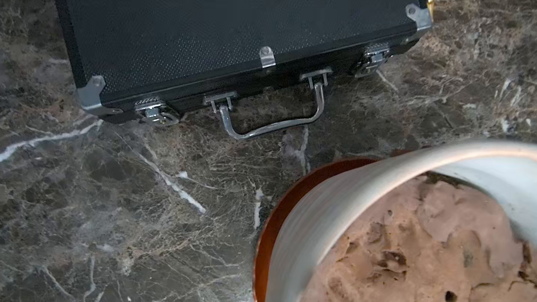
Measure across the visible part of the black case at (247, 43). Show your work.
Actual span ≈ 29.6 cm
Edge pixels: (66, 43), (413, 43)
Span in the image = 413 - 66 = 347 px
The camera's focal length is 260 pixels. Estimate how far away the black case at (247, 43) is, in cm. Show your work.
Distance = focal length · actual span / span in the image = 260 · 29.6 / 347 = 22.2 cm
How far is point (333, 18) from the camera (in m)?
0.217
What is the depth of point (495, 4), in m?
0.296
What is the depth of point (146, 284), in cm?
25.6
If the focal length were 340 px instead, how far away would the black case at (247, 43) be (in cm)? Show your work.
Distance = focal length · actual span / span in the image = 340 · 29.6 / 347 = 29.0 cm
